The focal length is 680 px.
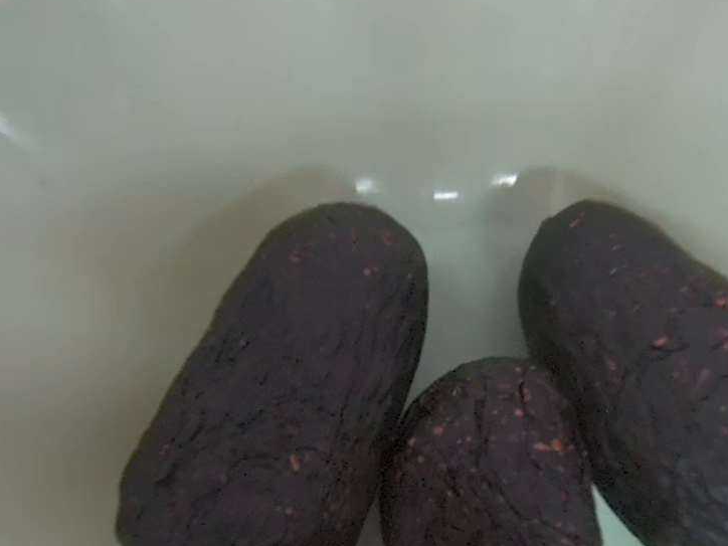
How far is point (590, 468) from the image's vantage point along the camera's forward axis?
138 mm

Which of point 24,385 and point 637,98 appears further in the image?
point 637,98

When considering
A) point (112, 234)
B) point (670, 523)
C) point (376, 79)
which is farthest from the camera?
point (376, 79)

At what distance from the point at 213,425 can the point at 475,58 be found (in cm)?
10.1

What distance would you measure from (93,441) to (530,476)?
9.0 cm

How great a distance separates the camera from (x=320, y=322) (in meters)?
0.139

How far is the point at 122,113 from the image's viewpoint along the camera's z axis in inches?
5.75

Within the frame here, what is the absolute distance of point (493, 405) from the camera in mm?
133

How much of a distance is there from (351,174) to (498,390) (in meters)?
0.072

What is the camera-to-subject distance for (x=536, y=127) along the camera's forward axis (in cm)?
17.8

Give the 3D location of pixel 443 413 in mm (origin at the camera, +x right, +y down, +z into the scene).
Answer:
(17, 27, 134)

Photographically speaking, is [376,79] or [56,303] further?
[376,79]

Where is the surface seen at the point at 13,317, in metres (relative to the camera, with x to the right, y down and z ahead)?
(-0.063, 0.009, 0.135)

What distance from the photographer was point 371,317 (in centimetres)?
14.3

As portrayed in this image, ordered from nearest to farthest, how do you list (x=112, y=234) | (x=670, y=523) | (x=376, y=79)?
1. (x=670, y=523)
2. (x=112, y=234)
3. (x=376, y=79)

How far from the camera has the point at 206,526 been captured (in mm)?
127

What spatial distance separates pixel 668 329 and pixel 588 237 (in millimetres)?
30

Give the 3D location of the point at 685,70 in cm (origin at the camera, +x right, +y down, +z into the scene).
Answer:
(7.6, -4.4, 15.7)

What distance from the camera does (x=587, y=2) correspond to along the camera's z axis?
0.522 feet

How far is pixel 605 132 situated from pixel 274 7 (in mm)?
84

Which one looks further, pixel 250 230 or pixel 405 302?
pixel 250 230

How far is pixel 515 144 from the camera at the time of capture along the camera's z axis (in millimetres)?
182

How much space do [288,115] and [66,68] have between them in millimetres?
47
